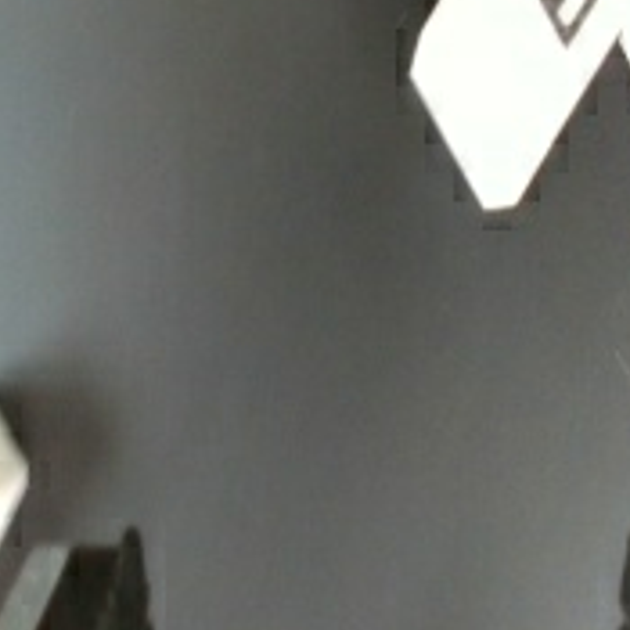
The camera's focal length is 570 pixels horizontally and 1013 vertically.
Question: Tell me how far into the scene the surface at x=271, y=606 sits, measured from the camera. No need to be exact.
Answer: 17 cm

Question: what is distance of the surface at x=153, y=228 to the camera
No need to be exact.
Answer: 17 cm

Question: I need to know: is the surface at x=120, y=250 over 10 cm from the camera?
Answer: yes

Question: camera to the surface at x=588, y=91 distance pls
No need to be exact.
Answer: 15 cm

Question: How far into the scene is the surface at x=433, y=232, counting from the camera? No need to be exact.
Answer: 16 cm

